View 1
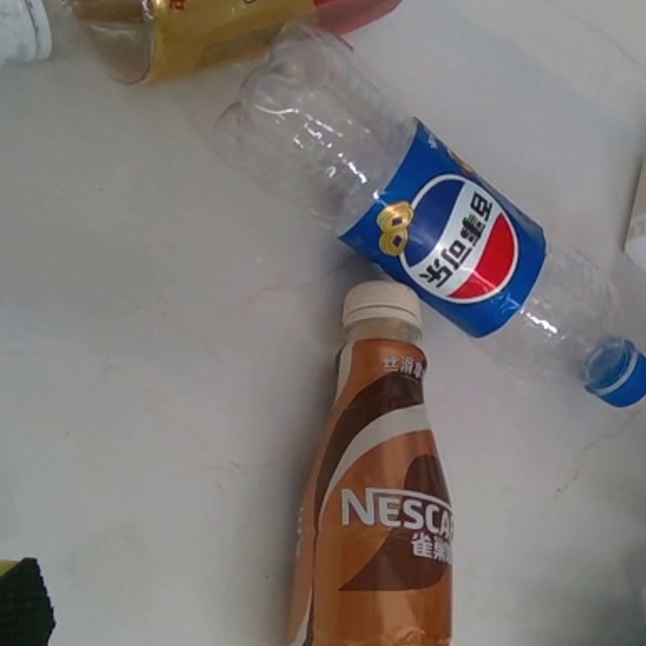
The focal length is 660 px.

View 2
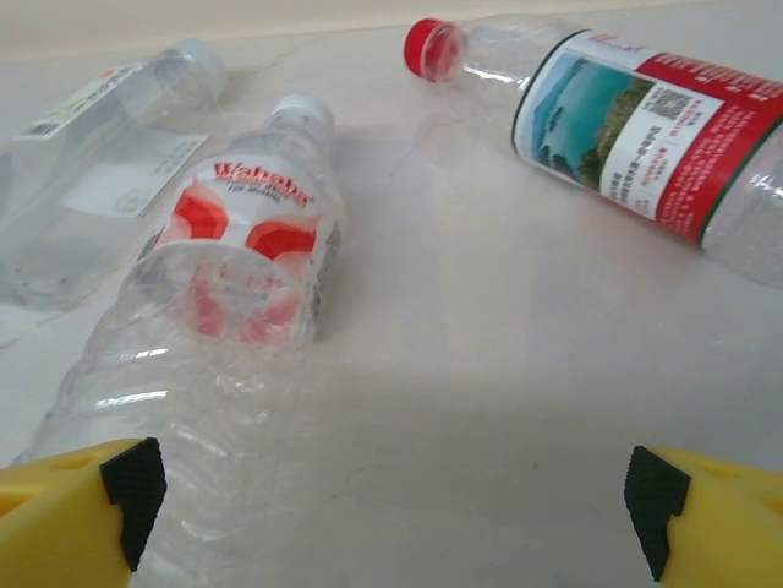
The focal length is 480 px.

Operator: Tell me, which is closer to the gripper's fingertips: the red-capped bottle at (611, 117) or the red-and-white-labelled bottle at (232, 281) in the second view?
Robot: red-and-white-labelled bottle
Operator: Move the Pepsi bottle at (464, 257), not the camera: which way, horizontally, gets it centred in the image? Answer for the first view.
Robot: left
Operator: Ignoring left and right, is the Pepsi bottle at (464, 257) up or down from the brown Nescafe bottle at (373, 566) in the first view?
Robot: up
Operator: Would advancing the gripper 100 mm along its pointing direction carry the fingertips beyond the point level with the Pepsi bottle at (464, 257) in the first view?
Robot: No
